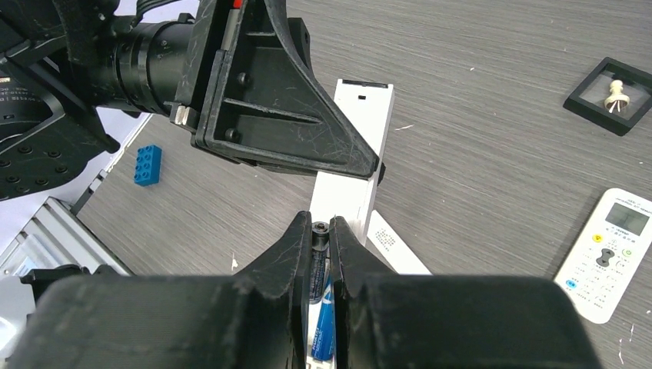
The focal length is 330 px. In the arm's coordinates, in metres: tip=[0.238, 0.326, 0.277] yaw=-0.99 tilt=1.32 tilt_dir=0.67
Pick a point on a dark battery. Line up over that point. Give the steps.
Dark battery: at (320, 227)
Going straight down, the gripper lands at: (321, 223)
Offset right in the picture ~ 0.002 m
Offset up in the picture ~ -0.004 m
Picture right, in the arm's axes = (cos(yaw), sin(yaw)) = (cos(-0.99), sin(-0.99)) = (0.549, -0.836)
Picture up, in the arm's axes = (-sin(yaw), cos(yaw)) = (0.836, 0.549)
Move = offset right * picture right + offset up * picture up = 0.002 * (0.549, -0.836) + (-0.004) * (0.836, 0.549) = (-0.002, -0.004) m
Goal = tip + move = (0.238, 0.326) + (-0.002, -0.004) = (0.236, 0.322) m
Distance to move = sqrt((-0.002)**2 + (-0.004)**2) = 0.004 m
Lined up already (within 0.02 m)? 0.004 < 0.02, so yes
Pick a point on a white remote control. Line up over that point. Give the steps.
White remote control: at (612, 244)
Going straight down, the gripper lands at: (321, 223)
Offset right in the picture ~ 0.212 m
Offset up in the picture ~ 0.035 m (as if seen from straight overhead; perspective puts the point's pixel below the landing spot)
Picture right, in the arm's axes = (cos(yaw), sin(yaw)) = (cos(-0.99), sin(-0.99)) = (0.549, -0.836)
Picture up, in the arm's axes = (-sin(yaw), cos(yaw)) = (0.836, 0.549)
Move = offset right * picture right + offset up * picture up = 0.212 * (0.549, -0.836) + 0.035 * (0.836, 0.549) = (0.146, -0.158) m
Goal = tip + move = (0.238, 0.326) + (0.146, -0.158) = (0.384, 0.168) m
Distance to move = sqrt(0.146**2 + (-0.158)**2) = 0.215 m
Lined up already (within 0.02 m)? 0.215 >= 0.02, so no
